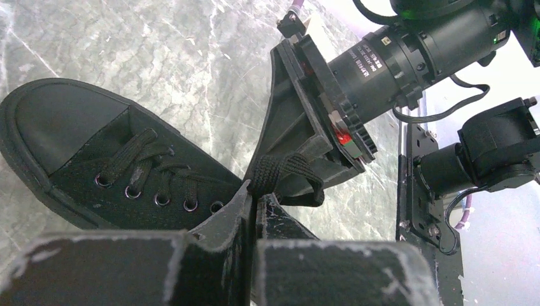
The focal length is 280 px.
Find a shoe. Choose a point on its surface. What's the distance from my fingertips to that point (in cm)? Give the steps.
Where the fingertips would meet: pixel (258, 187), depth ~ 14.9 cm
Shoe: pixel (113, 169), depth ~ 15.5 cm
Ahead = object depth - fingertip depth = 15.5 - 14.9 = 0.6 cm
Right of the fingertips ~ -8.2 cm
Down from the fingertips ~ -0.9 cm
Straight-line distance = sqrt(ahead**2 + right**2 + down**2) = sqrt(0.6**2 + (-8.2)**2 + (-0.9)**2) = 8.3 cm
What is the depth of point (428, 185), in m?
0.382
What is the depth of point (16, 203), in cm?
16.4
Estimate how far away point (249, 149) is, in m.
0.271
